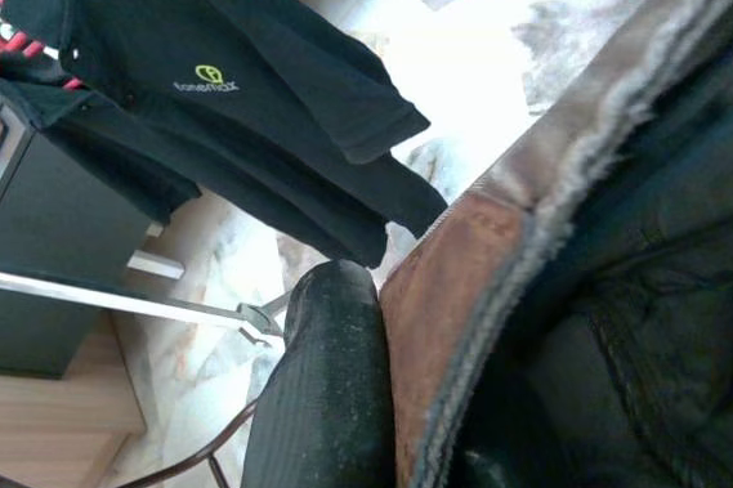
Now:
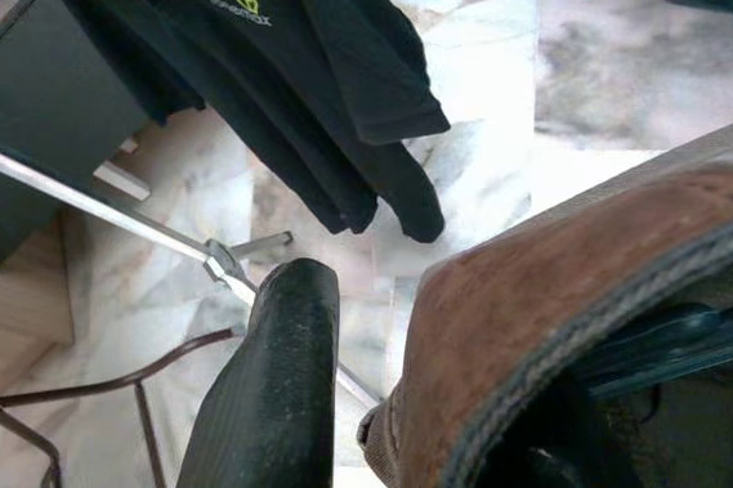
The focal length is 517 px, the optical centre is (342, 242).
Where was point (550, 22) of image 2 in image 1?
[518, 7]
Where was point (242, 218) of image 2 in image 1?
[273, 272]
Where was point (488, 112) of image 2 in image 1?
[480, 110]
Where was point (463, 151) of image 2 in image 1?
[465, 155]
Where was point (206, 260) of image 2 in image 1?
[241, 326]
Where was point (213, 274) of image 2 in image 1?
[250, 337]
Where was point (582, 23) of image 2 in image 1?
[549, 0]
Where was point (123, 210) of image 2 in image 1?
[150, 299]
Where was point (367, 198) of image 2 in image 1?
[377, 233]
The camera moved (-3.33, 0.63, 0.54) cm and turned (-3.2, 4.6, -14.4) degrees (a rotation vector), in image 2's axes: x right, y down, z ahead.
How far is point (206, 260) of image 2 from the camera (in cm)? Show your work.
Match in image 1: (241, 326)
Lens distortion: small
Corrected for the turn = (241, 326) rotated by (3.2, -4.6, 14.4) degrees = (184, 265)
Parallax in x = 184 − 206 = -22 px
Pixels from centre = 184 − 342 = -158 px
Depth = (focal length × move right − pixels from centre × move ahead) / parallax = (517 × (-3.33) − (-158) × 0.54) / (-22) = (-1721.61 − (-85.32)) / (-22) = -1636.29 / (-22) = 74.4 cm
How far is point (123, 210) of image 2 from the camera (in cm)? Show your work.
Match in image 1: (150, 299)
Lens distortion: small
Corrected for the turn = (150, 299) rotated by (3.2, -4.6, 14.4) degrees = (97, 215)
Parallax in x = 97 − 123 = -26 px
Pixels from centre = 97 − 342 = -245 px
Depth = (focal length × move right − pixels from centre × move ahead) / parallax = (517 × (-3.33) − (-245) × 0.54) / (-26) = (-1721.61 − (-132.3)) / (-26) = -1589.31 / (-26) = 61.1 cm
